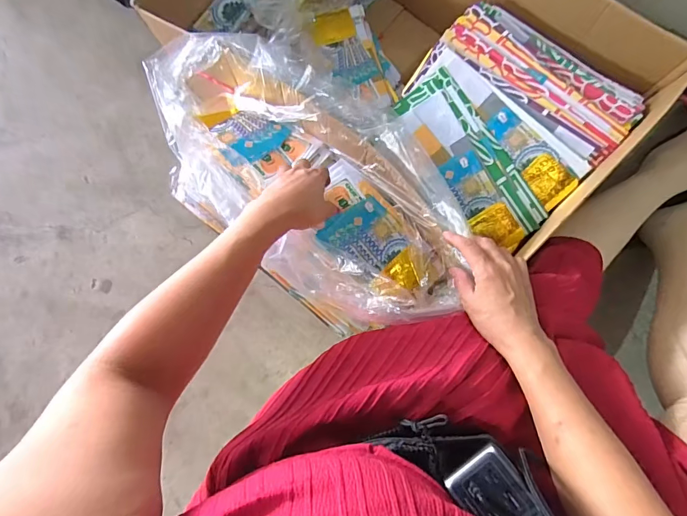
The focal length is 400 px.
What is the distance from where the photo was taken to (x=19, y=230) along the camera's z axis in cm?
83.4

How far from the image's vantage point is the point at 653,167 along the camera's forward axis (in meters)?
0.702

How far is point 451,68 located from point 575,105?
181 millimetres

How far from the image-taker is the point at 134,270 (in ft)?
2.669

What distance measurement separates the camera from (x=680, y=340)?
0.508 m

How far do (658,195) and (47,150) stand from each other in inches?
46.32

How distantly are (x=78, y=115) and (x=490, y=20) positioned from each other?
825mm

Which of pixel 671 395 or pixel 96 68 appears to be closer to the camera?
pixel 671 395

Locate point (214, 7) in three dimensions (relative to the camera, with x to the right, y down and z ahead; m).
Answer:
(-0.222, -0.432, 0.689)

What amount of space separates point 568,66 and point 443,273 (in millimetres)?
357

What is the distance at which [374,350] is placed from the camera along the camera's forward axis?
421 mm

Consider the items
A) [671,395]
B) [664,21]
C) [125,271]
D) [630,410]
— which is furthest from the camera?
[125,271]

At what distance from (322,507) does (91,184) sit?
2.879ft

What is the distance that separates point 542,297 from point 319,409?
29.1 cm

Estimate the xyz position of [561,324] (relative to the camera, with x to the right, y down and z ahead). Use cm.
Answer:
(25.1, 7.7, 46.1)

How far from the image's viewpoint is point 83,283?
0.817 meters

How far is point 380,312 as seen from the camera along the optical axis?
0.460 meters

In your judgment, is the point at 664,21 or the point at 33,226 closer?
the point at 664,21

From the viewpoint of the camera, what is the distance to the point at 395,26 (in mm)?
810

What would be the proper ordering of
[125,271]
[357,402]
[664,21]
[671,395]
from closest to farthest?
[357,402], [671,395], [664,21], [125,271]

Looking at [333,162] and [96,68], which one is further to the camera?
[96,68]

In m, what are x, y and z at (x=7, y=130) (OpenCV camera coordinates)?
(-0.720, -0.274, 0.858)

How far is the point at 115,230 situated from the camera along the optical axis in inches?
32.66
